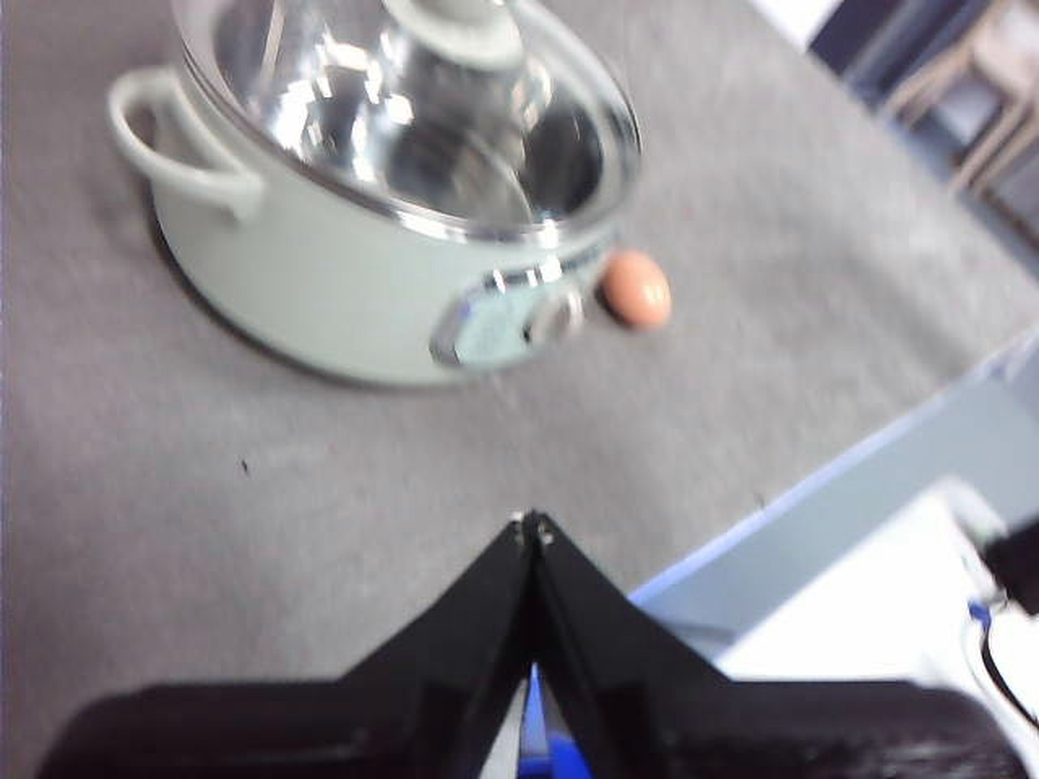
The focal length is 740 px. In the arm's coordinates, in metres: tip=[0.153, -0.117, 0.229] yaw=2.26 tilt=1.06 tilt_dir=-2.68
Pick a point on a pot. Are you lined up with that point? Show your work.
Pot: pixel (374, 219)
Going straight down, the gripper lands at: (324, 777)
Gap right in the image ≈ -0.032 m (measured in the arm's xy plane; from this camera angle, the point appears right of the landing spot)
Gap up in the image ≈ 0.180 m
Image right, in the arm's axes = (cos(yaw), sin(yaw)) = (cos(2.26), sin(2.26)) = (-0.636, 0.772)
Image up, in the arm's axes = (-sin(yaw), cos(yaw)) = (-0.772, -0.636)
Move = gap right × image right + gap up × image up = -0.032 × (-0.636, 0.772) + 0.180 × (-0.772, -0.636) = (-0.119, -0.139) m
Target = tip + move = (0.153, -0.117) + (-0.119, -0.139) = (0.034, -0.256) m
Length of the move = √((-0.119)² + (-0.139)²) = 0.183 m
Lined up (within 0.02 m)? 0.183 ≥ 0.02, so no
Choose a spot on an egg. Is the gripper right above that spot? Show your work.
Egg: pixel (637, 291)
Going straight down, the gripper lands at: (324, 777)
Gap right in the image ≈ 0.159 m
Gap up in the image ≈ 0.308 m
Image right, in the arm's axes = (cos(yaw), sin(yaw)) = (cos(2.26), sin(2.26)) = (-0.636, 0.772)
Image up, in the arm's axes = (-sin(yaw), cos(yaw)) = (-0.772, -0.636)
Move = gap right × image right + gap up × image up = 0.159 × (-0.636, 0.772) + 0.308 × (-0.772, -0.636) = (-0.339, -0.073) m
Target = tip + move = (0.153, -0.117) + (-0.339, -0.073) = (-0.186, -0.190) m
Length of the move = √((-0.339)² + (-0.073)²) = 0.347 m
Lined up (within 0.02 m)? 0.347 ≥ 0.02, so no
